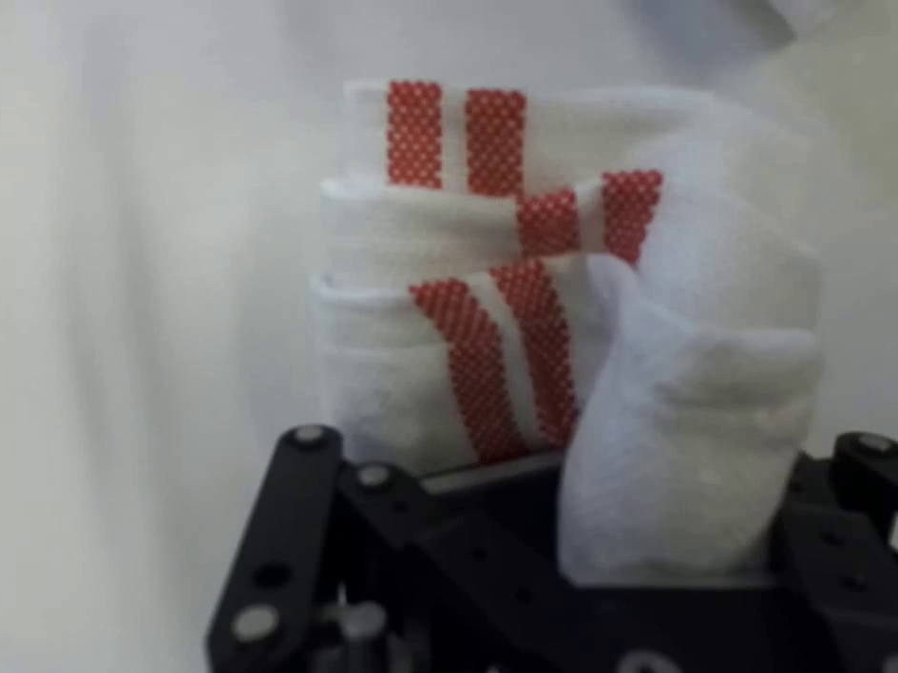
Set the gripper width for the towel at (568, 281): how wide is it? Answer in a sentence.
Edge to edge, the towel at (568, 281) spans 8.7 centimeters.
